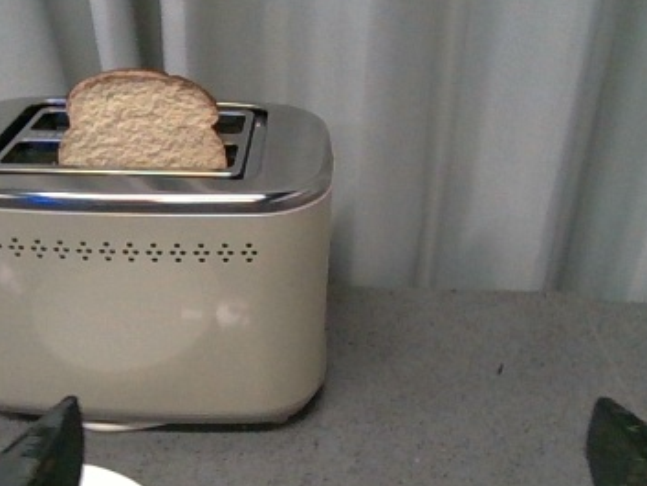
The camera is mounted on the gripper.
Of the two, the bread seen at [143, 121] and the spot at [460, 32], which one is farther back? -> The spot at [460, 32]
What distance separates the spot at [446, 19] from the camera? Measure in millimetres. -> 580 millimetres
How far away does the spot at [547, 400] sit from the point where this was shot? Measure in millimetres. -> 528 millimetres
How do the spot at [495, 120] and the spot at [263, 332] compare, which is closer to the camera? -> The spot at [263, 332]
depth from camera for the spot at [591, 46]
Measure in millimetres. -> 551 millimetres
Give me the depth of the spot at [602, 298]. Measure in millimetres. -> 701 millimetres
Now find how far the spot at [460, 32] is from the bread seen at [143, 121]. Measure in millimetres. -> 280 millimetres
